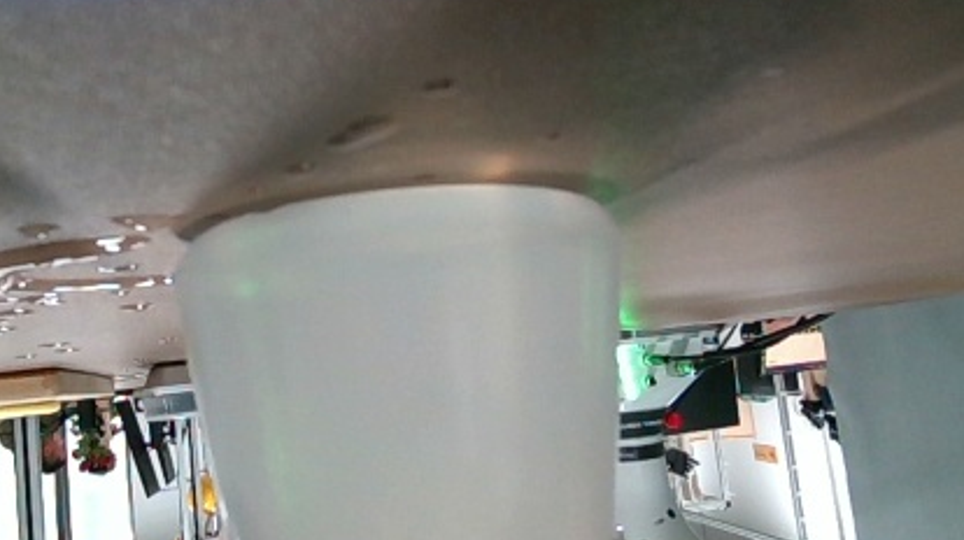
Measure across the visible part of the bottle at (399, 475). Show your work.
Real span ≈ 5.6 cm
Edge pixels: (217, 475), (613, 475)
Span in the image = 613 - 217 = 396 px
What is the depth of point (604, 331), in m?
0.130
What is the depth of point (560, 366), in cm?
11.9
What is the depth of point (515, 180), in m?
0.118
